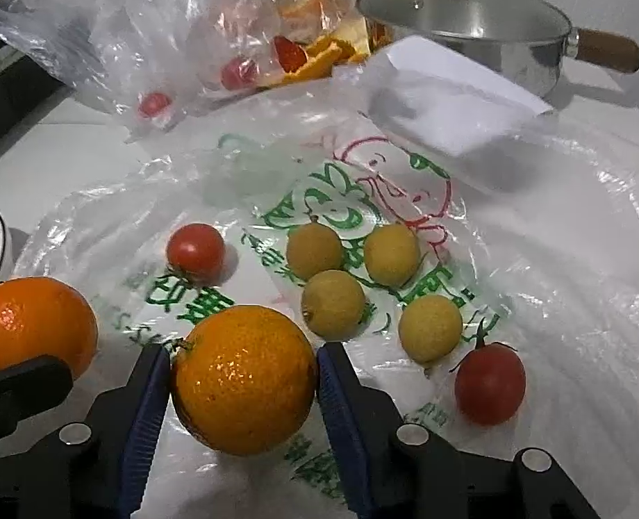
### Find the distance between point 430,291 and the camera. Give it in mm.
182 millimeters

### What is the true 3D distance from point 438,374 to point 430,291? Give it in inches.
1.5 inches

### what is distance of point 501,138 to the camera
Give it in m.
0.172 meters

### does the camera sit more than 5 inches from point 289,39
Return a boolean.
true

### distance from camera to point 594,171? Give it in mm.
233 millimeters

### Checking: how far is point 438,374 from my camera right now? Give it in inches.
6.2 inches

